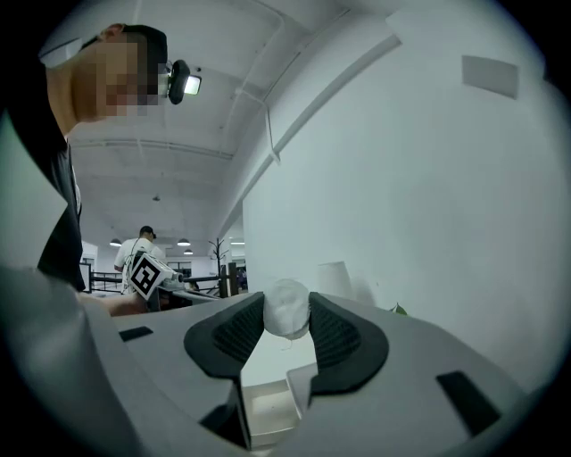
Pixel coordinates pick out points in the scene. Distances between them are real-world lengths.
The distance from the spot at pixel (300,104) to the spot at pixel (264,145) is 0.62 m.
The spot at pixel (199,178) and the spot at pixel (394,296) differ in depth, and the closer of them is the spot at pixel (394,296).
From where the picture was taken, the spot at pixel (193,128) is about 1.78 m away.
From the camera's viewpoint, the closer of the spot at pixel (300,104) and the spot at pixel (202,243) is the spot at pixel (300,104).
